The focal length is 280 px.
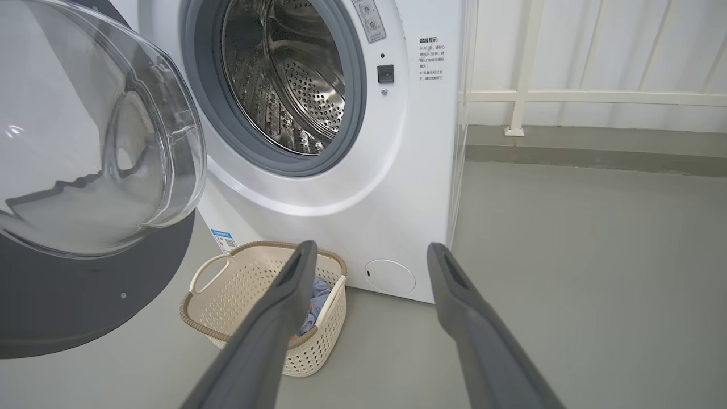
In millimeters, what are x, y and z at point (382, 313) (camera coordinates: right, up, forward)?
(46, -229, 587)

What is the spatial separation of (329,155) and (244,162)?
197 mm

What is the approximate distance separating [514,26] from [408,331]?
1.040 m

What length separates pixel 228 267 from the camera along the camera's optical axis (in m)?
0.591

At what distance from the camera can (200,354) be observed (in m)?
0.557

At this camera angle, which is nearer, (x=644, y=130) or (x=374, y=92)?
(x=374, y=92)

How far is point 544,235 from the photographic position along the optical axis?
0.720 m

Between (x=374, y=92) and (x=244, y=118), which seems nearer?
(x=374, y=92)

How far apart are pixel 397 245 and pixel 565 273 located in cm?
41.1

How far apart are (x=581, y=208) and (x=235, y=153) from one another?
3.014ft

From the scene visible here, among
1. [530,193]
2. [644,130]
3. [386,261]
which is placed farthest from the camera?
[644,130]

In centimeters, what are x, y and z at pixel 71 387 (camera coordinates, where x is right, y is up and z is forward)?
(-57.1, -36.4, 52.2)

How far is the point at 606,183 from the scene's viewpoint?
881mm

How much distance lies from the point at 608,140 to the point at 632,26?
37.0cm

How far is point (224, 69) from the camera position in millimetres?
512

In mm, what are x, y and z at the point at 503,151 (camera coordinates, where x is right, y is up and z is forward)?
(534, 192, 1048)

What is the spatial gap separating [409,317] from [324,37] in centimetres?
65.7

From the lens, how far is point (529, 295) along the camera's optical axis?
579mm

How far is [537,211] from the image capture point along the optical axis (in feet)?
2.654

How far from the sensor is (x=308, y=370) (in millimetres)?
453

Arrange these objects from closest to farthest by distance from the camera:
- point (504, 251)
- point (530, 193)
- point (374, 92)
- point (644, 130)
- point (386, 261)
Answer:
point (374, 92) < point (386, 261) < point (504, 251) < point (530, 193) < point (644, 130)

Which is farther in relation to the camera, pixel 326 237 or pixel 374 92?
pixel 326 237

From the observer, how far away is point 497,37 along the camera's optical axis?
98.0 cm
